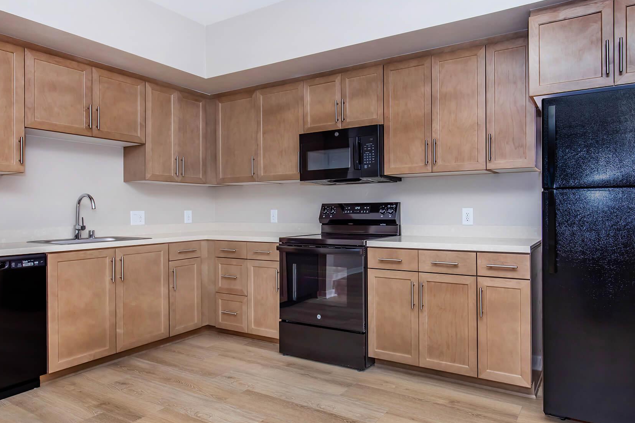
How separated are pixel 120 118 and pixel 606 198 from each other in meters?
3.31

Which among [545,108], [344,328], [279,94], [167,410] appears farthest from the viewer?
[279,94]

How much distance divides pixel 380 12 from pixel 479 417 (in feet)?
7.94

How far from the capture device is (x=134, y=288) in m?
3.38

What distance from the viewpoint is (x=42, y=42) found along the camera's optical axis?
298 centimetres

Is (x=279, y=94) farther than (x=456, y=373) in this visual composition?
Yes

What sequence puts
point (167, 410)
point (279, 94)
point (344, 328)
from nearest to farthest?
point (167, 410) < point (344, 328) < point (279, 94)

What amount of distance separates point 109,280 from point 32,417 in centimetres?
94

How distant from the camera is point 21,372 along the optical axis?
2823 mm

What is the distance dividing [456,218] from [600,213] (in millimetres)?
1224

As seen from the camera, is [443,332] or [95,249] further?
[95,249]

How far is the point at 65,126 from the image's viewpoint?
10.3 feet

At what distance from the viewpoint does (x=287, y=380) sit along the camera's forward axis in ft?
9.28

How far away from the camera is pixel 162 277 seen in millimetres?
3577

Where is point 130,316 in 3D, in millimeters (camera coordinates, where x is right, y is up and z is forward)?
(-1323, -752, 3366)

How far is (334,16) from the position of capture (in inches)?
114

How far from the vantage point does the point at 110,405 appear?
2.61 m

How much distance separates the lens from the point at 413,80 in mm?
2923

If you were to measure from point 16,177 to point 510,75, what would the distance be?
11.1 feet

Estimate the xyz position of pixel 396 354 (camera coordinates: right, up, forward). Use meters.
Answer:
(0.53, -0.93, 2.82)

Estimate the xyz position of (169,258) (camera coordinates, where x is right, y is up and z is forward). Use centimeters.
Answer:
(-114, -36, 363)

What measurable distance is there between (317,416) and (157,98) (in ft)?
9.10

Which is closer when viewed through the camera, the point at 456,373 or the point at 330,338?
the point at 456,373
